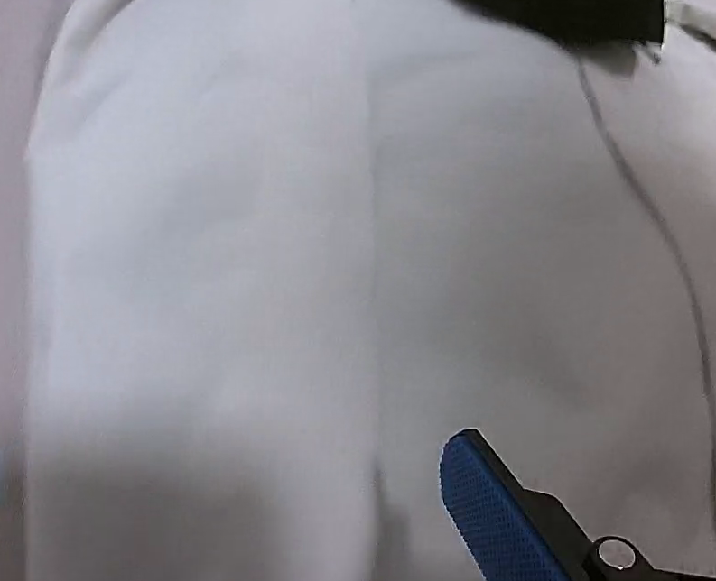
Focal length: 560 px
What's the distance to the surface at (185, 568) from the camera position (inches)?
Around 5.2in
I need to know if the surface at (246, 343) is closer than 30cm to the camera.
Yes
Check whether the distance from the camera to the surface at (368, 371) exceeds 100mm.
Yes
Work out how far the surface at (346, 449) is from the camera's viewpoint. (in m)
Around 0.159m
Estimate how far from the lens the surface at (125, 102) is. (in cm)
Around 18.8cm
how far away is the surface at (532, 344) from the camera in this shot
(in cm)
Around 19.2cm
